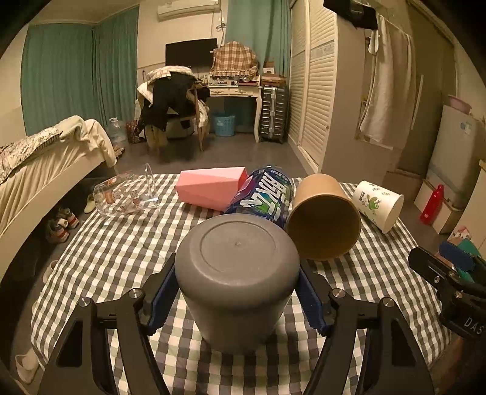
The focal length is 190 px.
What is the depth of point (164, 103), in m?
1.24
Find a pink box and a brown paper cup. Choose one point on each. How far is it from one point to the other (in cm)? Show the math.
Pink box: at (210, 188), depth ~ 24.8 cm
Brown paper cup: at (323, 225), depth ~ 24.3 cm
Gap in the image plane ~ 16.5 cm
Depth gap = 24.8 - 24.3 = 0.5 cm
Straight-line distance = sqrt(gap in the image plane**2 + depth gap**2) = sqrt(16.5**2 + 0.5**2) = 16.5 cm
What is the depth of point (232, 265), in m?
0.08
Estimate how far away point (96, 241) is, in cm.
21.2
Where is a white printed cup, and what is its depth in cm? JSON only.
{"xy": [380, 204], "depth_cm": 22.3}
